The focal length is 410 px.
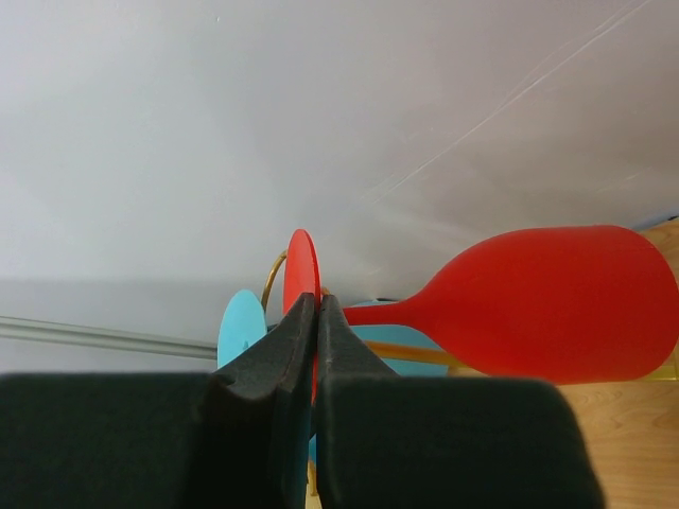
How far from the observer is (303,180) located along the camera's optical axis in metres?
0.34

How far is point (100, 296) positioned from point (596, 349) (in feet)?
2.08

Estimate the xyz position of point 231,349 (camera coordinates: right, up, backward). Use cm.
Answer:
(-7.3, -6.8, -28.7)

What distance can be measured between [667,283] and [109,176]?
376 mm

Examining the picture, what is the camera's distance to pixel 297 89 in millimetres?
251

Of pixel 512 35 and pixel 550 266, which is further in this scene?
pixel 512 35

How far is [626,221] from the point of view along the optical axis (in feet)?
1.28

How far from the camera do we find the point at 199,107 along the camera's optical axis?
266 mm

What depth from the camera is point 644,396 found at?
35.7 centimetres

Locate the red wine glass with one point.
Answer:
(552, 303)

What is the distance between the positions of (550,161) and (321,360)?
0.29m

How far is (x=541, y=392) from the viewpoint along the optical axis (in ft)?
0.11

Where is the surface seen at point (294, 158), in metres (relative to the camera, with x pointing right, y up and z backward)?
(-0.032, 0.070, -0.311)

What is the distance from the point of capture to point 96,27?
217 millimetres

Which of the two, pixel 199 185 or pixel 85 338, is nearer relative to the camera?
pixel 199 185

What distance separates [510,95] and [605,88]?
5.5cm

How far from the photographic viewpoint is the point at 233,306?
0.29 metres

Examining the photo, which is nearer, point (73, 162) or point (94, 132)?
point (94, 132)
